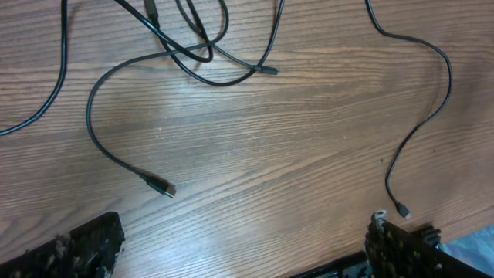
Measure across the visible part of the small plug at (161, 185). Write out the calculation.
Actual size ~ 4.2 cm
Opposite edges: (145, 177), (175, 192)
Size in pixels = sqrt((175 - 145)**2 + (192 - 177)**2) = 34 px
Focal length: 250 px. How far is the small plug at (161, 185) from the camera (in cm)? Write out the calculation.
Depth = focal length * actual size / size in pixels = 250 * 4.2 / 34 = 30.9 cm
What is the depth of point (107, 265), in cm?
8.6
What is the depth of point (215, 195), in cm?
35.8
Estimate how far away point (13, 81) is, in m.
0.262
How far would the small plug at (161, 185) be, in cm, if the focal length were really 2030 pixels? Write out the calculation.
Depth = focal length * actual size / size in pixels = 2030 * 4.2 / 34 = 250.8 cm
